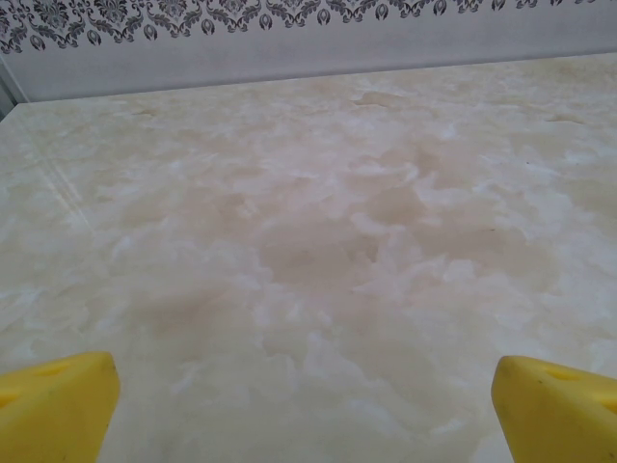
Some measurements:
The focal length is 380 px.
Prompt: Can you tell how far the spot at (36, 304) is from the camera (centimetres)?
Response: About 21.6 cm from the camera.

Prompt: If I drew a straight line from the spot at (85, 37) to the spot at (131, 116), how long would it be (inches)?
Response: About 4.0 in, straight-line.

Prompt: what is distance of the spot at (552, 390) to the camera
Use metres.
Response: I'd estimate 0.073 m.

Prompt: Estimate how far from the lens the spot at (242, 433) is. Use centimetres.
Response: I'd estimate 16.2 cm.

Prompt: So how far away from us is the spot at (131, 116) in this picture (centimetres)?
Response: Looks like 36.4 cm.

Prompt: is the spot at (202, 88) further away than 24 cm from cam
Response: yes

